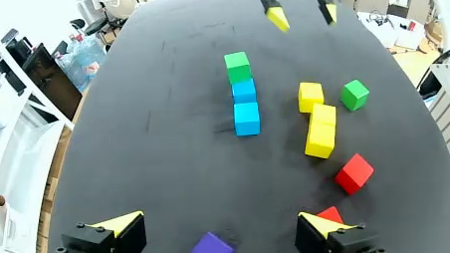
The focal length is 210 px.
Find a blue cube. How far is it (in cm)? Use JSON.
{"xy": [246, 112], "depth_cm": 25.8}
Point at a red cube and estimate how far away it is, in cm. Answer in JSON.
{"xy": [356, 171], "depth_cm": 19.1}
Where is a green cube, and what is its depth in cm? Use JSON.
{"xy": [354, 94], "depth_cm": 24.4}
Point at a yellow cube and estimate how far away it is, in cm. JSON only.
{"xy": [311, 92], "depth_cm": 25.7}
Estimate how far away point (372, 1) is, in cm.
126.0
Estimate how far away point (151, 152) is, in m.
0.29
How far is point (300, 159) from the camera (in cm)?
24.4
